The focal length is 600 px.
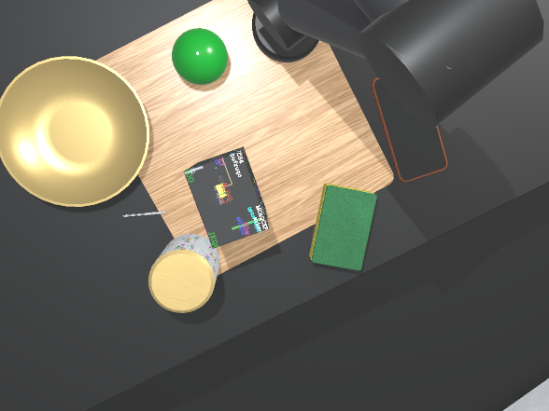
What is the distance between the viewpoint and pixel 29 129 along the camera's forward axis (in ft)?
2.46

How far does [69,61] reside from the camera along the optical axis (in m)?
0.72

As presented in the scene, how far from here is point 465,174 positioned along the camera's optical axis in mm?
788

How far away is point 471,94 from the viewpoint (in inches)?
12.05

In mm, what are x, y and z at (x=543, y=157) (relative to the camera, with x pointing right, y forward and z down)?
(367, 789, -66)

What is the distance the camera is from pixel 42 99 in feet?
2.45

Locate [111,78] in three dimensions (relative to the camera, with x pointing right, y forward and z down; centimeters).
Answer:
(-19.6, 72.9, -15.3)

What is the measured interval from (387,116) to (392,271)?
2.408ft

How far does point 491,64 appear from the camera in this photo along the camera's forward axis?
295 mm

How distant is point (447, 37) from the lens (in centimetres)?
28.6

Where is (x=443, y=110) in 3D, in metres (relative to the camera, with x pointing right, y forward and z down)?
(0.087, 0.302, -0.049)

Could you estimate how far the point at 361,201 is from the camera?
750 mm

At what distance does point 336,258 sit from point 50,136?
389mm

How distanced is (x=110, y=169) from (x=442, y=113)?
1.777 ft

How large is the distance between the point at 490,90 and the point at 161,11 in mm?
437

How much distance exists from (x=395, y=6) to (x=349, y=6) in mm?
95

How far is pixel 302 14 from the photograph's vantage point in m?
0.49
